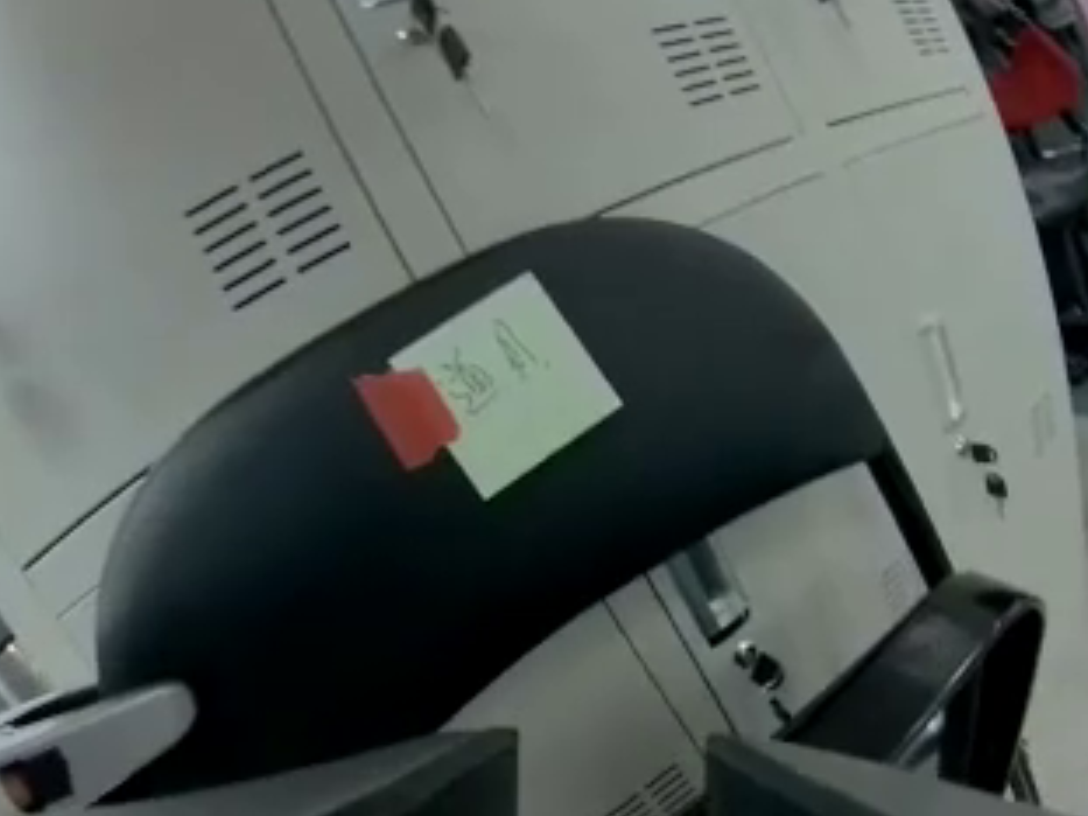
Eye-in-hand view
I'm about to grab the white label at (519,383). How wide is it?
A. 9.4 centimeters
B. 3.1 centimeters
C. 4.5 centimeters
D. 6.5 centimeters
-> D.
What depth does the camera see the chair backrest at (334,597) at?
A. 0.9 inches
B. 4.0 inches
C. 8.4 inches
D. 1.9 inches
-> C.
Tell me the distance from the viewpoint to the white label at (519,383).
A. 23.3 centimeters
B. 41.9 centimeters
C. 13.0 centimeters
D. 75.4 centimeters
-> A.
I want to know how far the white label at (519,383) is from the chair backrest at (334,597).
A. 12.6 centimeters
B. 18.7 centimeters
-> A.
